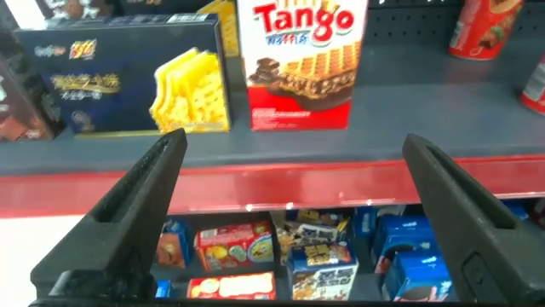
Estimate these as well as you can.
How far does the camera sit from the orange cake box at (233, 246)? A rough figure will do.
58 cm
How far does the camera sit from the red edge strip at (264, 187)? A rough figure will do.
26 cm
How long do you think the orange cake box at (233, 246) is? A rough figure will do.
16 cm
